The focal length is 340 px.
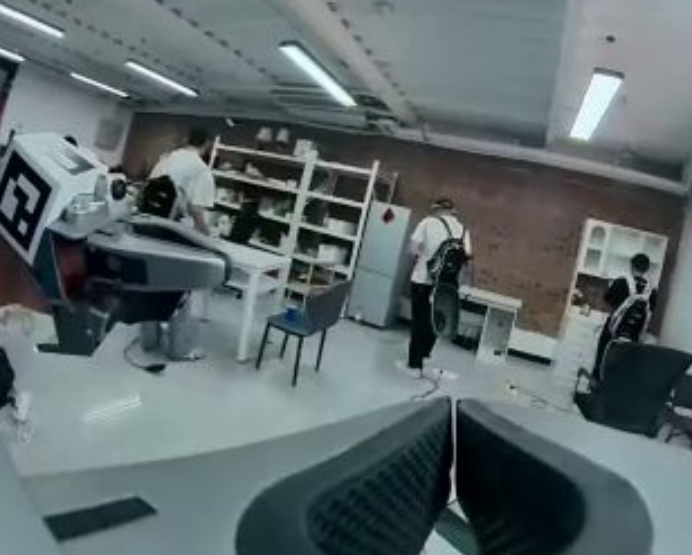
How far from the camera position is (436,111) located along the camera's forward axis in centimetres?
440.2

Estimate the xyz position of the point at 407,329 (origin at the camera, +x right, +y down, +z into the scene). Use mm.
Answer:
(854, 747, 4822)

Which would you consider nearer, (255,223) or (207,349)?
(207,349)

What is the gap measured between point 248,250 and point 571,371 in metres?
3.821

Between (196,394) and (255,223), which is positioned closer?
(196,394)

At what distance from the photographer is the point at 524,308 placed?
427.8 centimetres

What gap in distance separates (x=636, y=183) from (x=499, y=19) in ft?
10.393

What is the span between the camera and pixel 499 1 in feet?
5.847

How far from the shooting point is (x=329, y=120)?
17.668ft

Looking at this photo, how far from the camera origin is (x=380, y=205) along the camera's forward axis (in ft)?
14.763

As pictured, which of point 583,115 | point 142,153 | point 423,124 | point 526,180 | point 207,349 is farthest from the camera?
point 142,153

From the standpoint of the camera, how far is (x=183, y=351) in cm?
279.2

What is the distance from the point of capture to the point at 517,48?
2.251 metres

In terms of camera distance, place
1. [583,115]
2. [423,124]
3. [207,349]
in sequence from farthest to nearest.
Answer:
[423,124], [207,349], [583,115]

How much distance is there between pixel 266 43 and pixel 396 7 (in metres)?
2.073

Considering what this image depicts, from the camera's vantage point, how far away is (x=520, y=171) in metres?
4.148

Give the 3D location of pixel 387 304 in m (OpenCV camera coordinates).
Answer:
(0.537, 0.362, 4.528)

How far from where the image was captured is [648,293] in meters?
2.520

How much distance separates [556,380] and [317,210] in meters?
4.142

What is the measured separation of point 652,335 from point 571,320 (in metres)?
1.492

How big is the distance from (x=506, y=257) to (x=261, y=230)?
3.899 m

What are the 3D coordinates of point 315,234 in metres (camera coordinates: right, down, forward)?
(-0.468, -0.637, 5.266)

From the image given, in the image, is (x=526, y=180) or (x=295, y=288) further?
(x=295, y=288)
